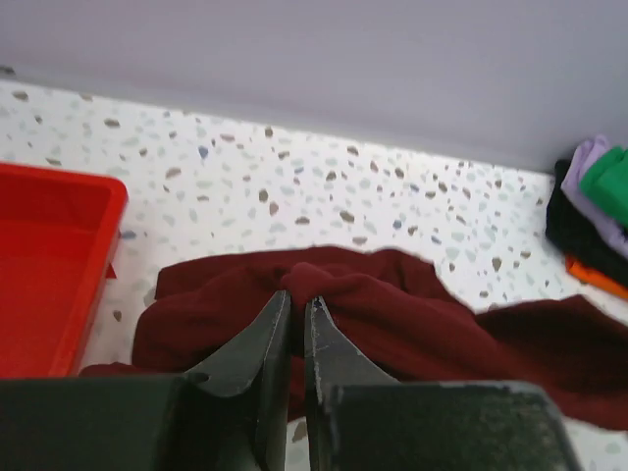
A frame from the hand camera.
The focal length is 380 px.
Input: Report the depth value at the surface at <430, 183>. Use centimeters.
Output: About 58.2 cm from the camera.
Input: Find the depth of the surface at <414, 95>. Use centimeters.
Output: I'd say 56.7 cm.
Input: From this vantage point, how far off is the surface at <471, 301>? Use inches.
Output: That's 18.9 in.
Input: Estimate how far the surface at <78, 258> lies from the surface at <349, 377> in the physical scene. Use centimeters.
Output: It comes to 40.2 cm.
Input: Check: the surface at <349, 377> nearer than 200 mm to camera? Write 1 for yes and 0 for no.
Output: 1
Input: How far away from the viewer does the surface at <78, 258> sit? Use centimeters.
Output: The surface at <78, 258> sits about 38.6 cm away.
